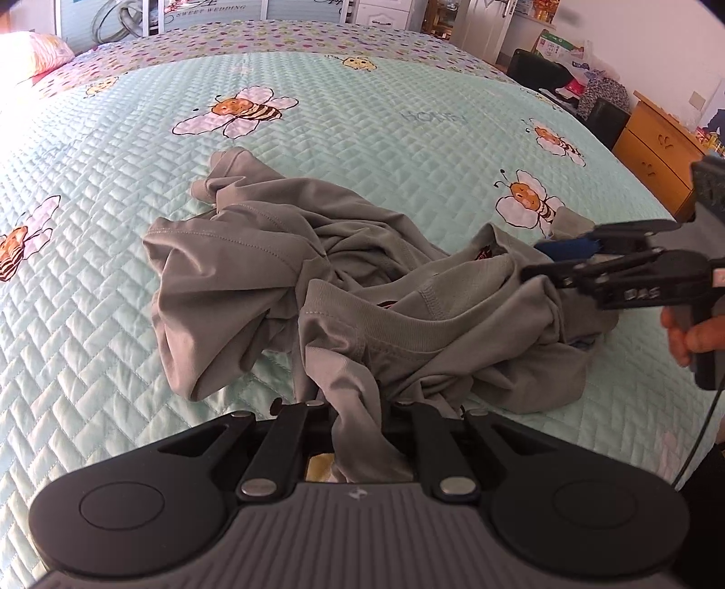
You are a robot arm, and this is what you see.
Estimate how far the crumpled grey T-shirt at (271, 281) lies from the spot at (396, 205) in the physical scene.
1: 172 millimeters
2: 367 millimeters
1

How far back from the lens is the spot at (396, 205)?
1: 607 millimeters
2: 1295 millimeters
3: 2762 millimeters
4: 285 millimeters
4

Range to the crumpled grey T-shirt at (271, 281)?
1: 37 millimeters
2: 298 millimeters
3: 74 millimeters
4: 149 millimeters
4

